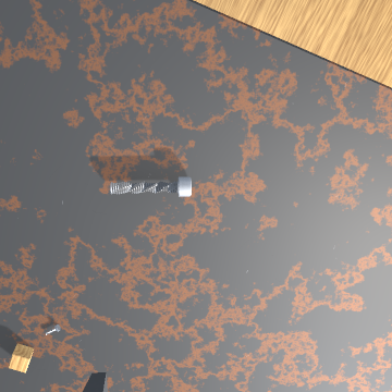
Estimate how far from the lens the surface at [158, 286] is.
44.6 centimeters
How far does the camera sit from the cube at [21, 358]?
43.4 centimeters
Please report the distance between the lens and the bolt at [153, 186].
39.9 centimeters
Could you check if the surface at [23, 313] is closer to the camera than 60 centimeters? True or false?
true
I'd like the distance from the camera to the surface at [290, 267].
45.4 centimeters
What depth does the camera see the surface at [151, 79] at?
38.2 centimeters
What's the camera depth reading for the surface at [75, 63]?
37.0 centimeters
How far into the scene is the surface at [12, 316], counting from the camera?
43.9 centimeters
